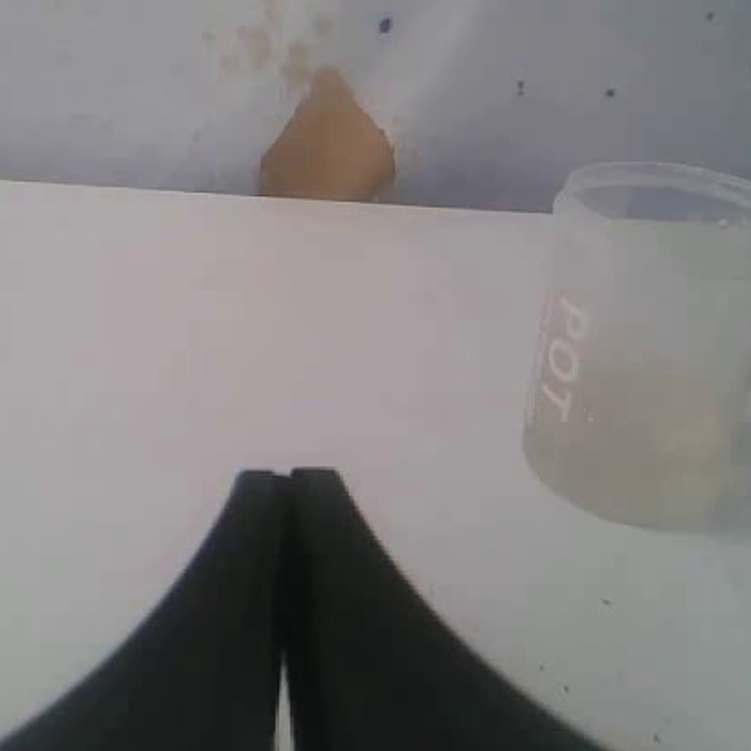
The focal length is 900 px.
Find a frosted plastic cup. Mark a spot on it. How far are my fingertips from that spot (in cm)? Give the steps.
Where the fingertips would meet: at (284, 519), depth ≈ 12.0 cm
Frosted plastic cup: at (676, 256), depth ≈ 33.2 cm
Ahead = object depth − fingertip depth = 33.2 − 12.0 = 21.2 cm
Right of the fingertips ≈ 14.6 cm
Down from the fingertips ≈ -4.0 cm
Distance = √(ahead² + right² + down²) = √(21.2² + 14.6² + (-4.0)²) = 26.0 cm
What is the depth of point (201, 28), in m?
0.638
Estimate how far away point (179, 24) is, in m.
0.637
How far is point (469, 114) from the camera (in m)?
0.673
